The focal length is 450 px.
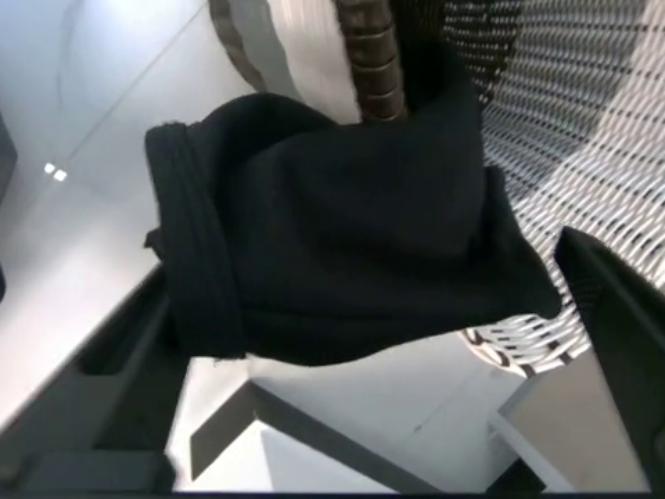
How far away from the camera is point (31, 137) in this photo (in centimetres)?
57.0

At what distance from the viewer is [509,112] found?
1.518 feet

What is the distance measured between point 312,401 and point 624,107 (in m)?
0.718

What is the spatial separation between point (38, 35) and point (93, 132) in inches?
4.70

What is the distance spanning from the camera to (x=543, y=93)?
0.434 meters

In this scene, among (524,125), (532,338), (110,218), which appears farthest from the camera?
(110,218)

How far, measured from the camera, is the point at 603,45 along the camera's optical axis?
0.377 meters

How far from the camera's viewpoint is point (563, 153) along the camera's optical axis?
406 millimetres

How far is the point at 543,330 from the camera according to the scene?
1.019ft

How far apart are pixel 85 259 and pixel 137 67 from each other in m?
0.281

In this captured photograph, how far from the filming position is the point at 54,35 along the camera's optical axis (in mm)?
532

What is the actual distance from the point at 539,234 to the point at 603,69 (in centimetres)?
15.9

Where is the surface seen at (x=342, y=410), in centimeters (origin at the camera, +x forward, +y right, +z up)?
(91.6, 2.3, -33.3)

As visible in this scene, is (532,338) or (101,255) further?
(101,255)

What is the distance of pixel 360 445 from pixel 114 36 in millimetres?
855

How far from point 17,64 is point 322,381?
0.677 m

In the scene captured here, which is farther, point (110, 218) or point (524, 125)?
point (110, 218)

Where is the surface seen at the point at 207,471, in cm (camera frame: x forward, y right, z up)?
(70.2, -19.5, -34.9)

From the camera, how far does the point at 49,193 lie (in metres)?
0.602

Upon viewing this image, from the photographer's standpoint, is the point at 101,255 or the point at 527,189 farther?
the point at 101,255

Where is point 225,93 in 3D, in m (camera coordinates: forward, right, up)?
(0.616, -0.145, 0.213)

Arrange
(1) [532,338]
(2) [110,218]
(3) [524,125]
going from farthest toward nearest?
1. (2) [110,218]
2. (3) [524,125]
3. (1) [532,338]

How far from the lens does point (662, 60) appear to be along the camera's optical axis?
0.340 meters
